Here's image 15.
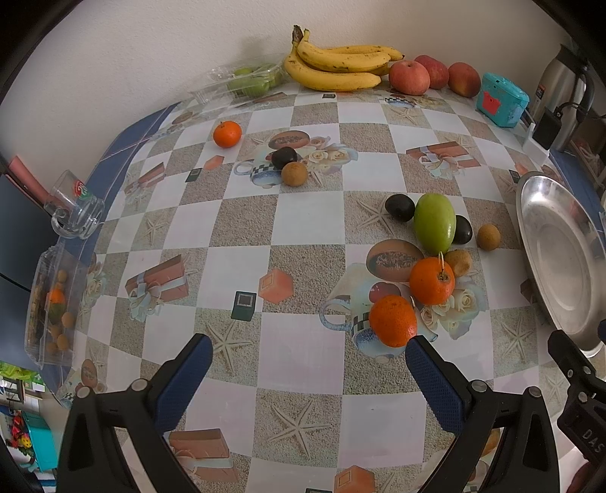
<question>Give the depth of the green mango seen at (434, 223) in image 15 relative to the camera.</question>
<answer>16.1cm</answer>
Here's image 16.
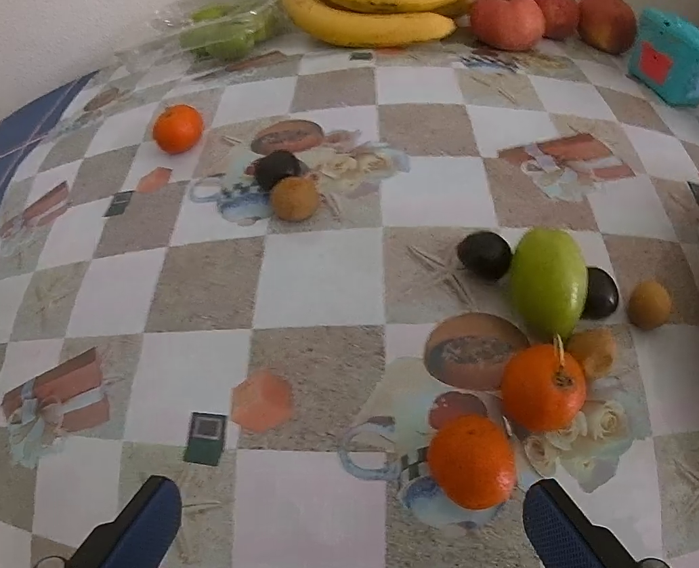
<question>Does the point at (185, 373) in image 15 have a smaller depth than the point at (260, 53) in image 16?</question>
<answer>yes</answer>
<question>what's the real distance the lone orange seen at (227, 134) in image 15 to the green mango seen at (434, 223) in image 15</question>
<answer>26.5cm</answer>
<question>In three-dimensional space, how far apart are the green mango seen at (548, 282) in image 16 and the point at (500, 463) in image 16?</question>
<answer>8.1cm</answer>
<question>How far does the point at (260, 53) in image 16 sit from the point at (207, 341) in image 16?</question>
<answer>32.7cm</answer>
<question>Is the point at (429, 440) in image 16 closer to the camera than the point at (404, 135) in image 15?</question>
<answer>yes</answer>
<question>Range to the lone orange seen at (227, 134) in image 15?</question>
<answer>25.7cm</answer>
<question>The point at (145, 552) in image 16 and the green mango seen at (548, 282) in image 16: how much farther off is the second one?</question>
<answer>9.5cm</answer>
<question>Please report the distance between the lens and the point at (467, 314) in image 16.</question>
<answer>19.8cm</answer>
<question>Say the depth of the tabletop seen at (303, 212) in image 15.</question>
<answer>21.8cm</answer>
